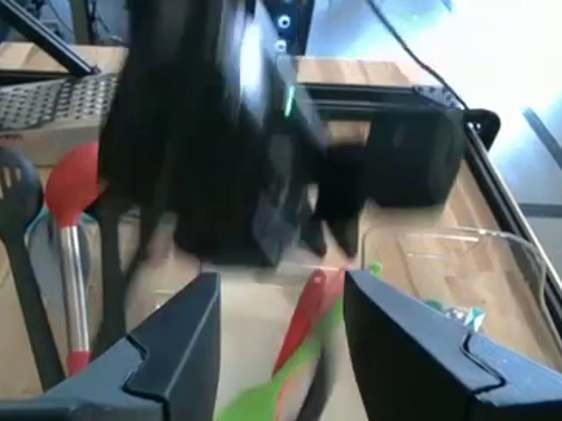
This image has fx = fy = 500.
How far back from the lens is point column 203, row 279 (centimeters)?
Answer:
9.9 centimeters from the camera.
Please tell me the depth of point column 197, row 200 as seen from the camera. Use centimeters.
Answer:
Roughly 18.2 centimeters from the viewpoint.
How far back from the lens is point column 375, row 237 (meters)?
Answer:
Close to 0.617 meters.
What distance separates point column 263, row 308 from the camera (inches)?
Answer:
About 19.5 inches.
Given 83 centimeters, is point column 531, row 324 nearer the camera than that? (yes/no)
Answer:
yes
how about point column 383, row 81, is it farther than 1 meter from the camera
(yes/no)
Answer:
no
